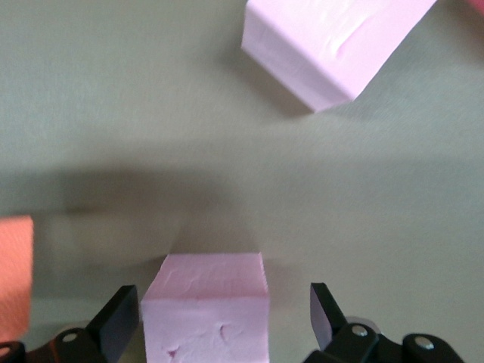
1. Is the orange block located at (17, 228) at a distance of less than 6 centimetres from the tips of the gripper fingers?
no
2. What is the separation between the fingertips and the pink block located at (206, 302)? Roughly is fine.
3 centimetres in a straight line.
